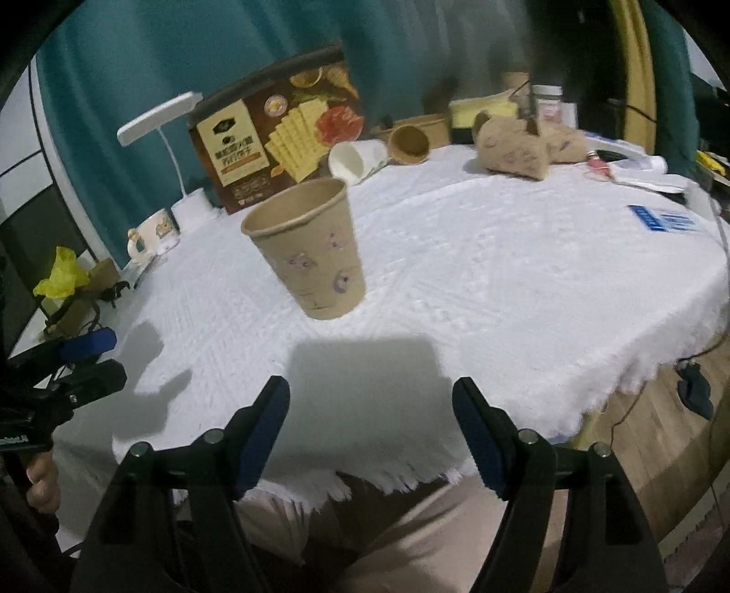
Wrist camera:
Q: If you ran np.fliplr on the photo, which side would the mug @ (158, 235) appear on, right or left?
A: Right
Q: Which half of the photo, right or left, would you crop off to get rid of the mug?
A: Left
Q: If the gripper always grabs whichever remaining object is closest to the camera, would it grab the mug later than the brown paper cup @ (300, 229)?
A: Yes
